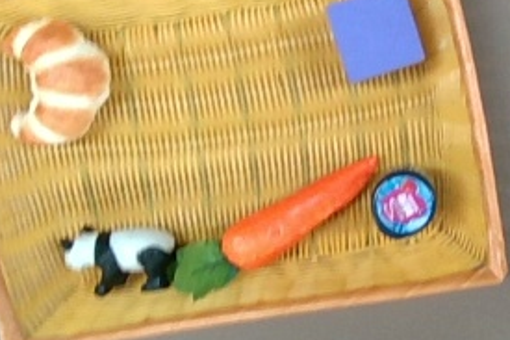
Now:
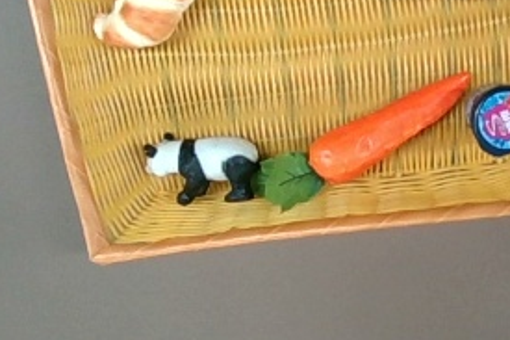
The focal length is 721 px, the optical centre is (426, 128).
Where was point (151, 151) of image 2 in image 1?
[68, 245]
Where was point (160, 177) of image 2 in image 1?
[77, 270]
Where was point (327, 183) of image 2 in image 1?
[241, 269]
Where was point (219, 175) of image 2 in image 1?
[135, 266]
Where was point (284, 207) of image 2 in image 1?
[197, 295]
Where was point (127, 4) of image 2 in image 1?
[40, 104]
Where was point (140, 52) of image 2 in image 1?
[59, 148]
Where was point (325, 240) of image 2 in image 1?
[245, 325]
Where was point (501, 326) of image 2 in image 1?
out of view
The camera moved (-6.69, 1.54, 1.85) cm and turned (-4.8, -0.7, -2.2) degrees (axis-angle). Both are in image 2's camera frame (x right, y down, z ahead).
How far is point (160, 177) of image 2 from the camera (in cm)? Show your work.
Same point in image 1: (77, 270)
Lens distortion: small
Without the rotation = (77, 270) rotated by (4.8, 0.7, 2.2) degrees = (88, 194)
Disparity in x = 88 - 160 = -72 px
Pixels from centre = 88 - 426 = -338 px
Depth = (focal length * move right - pixels from centre * move ahead) / disparity = (721 * (-6.69) - (-338) * 1.85) / (-72) = (-4823.49 - (-625.3)) / (-72) = -4198.19 / (-72) = 58.3 cm
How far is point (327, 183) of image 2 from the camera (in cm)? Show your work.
Same point in image 1: (241, 269)
Lens distortion: small
Without the rotation = (241, 269) rotated by (4.8, 0.7, 2.2) degrees = (249, 200)
Disparity in x = 249 - 327 = -78 px
Pixels from centre = 249 - 426 = -177 px
Depth = (focal length * move right - pixels from centre * move ahead) / disparity = (721 * (-6.69) - (-177) * 1.85) / (-78) = (-4823.49 - (-327.45)) / (-78) = -4496.04 / (-78) = 57.6 cm
